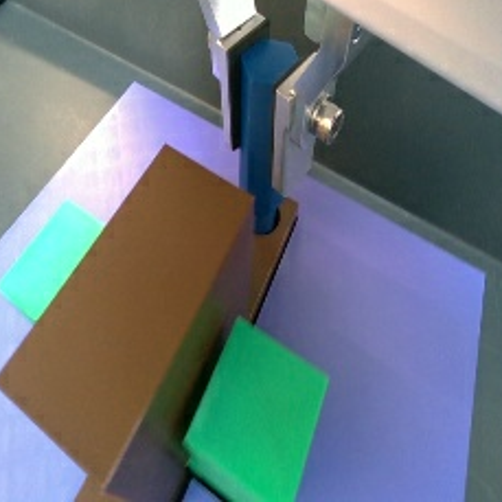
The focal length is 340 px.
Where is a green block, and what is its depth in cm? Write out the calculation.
Pixel: (248, 437)
Endpoints: (205, 396), (310, 441)
Apparent span = √((310 - 205)² + (441 - 396)²) = 114 px
Actual span ≈ 2.9 cm
Depth = focal length × actual span / apparent span = 340 × 2.9 / 114 = 8.6 cm
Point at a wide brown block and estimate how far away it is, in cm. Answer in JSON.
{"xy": [117, 369], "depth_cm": 7.1}
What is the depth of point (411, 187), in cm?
25.3
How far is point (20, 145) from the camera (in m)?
0.27
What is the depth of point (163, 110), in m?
0.22
